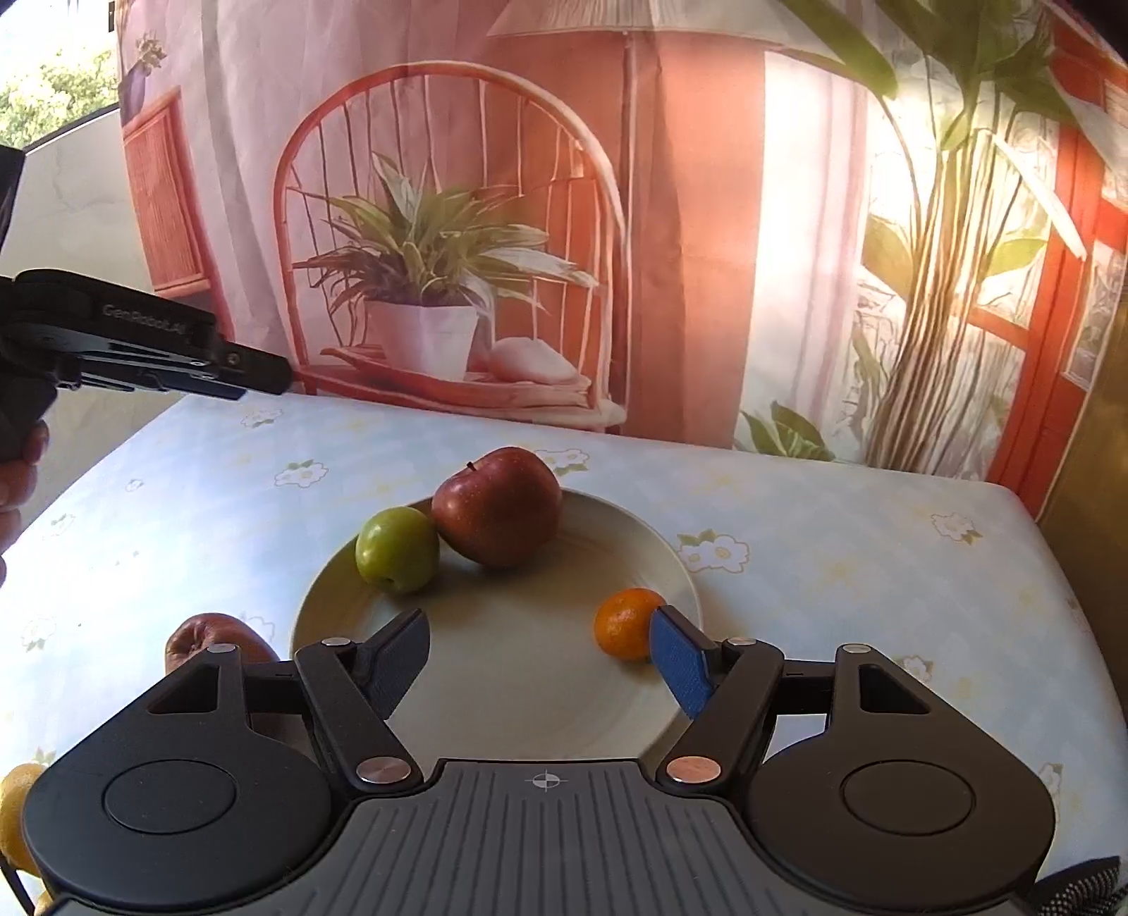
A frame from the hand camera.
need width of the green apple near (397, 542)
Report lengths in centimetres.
Roughly 4.4 cm.
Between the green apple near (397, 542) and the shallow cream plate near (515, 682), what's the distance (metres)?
About 0.091 m apart.
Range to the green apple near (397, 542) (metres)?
The camera is 0.259 m from the green apple near (397, 542).
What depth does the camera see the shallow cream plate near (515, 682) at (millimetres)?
It's about 235 mm away.
